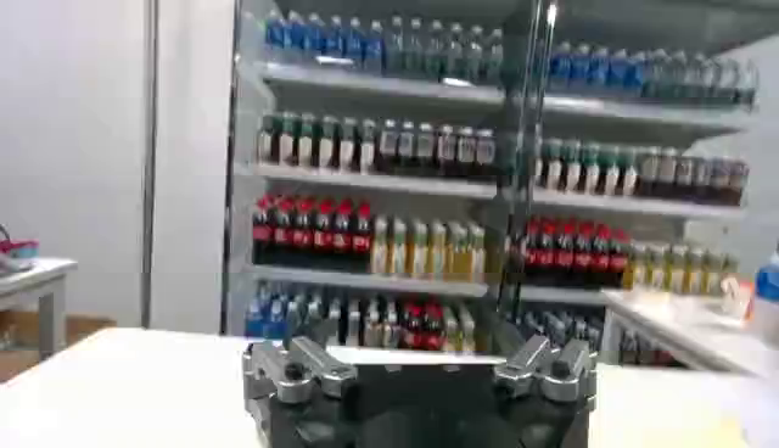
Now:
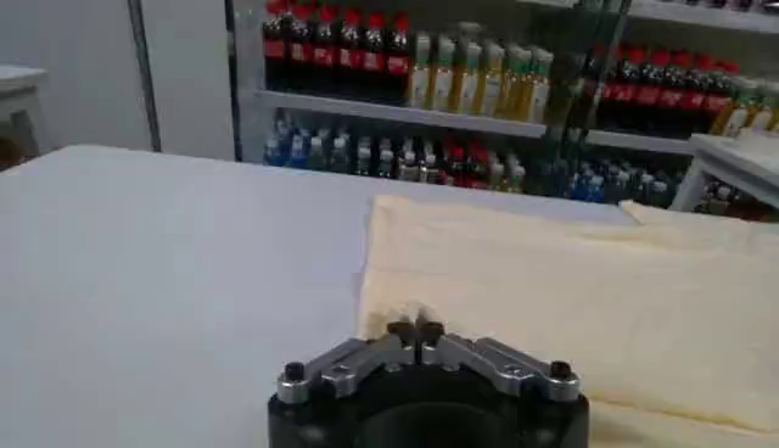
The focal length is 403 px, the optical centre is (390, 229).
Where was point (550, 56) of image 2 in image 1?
[482, 232]
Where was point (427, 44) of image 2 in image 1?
[384, 226]
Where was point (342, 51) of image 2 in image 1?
[316, 234]
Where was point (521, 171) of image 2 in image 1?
[471, 324]
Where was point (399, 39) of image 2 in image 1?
[362, 223]
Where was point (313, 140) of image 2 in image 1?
[290, 305]
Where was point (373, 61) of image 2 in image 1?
[341, 240]
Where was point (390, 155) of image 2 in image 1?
[357, 316]
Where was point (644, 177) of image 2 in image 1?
[578, 325]
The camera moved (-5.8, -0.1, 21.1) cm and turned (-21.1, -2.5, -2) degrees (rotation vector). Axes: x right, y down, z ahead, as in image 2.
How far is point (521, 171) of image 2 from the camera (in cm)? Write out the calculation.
Same point in image 1: (471, 324)
Lens distortion: small
Without the rotation = (471, 324) rotated by (21.1, 2.5, 2) degrees = (487, 177)
Parallax in x = 487 − 521 = -34 px
Pixels from centre = 487 − 390 = 97 px
Depth = (focal length × move right − pixels from centre × move ahead) ÷ parallax = (403 × (-5.8) − 97 × 21.1) ÷ (-34) = (-2337.4 − 2046.7) ÷ (-34) = -4384.1 ÷ (-34) = 128.9 cm
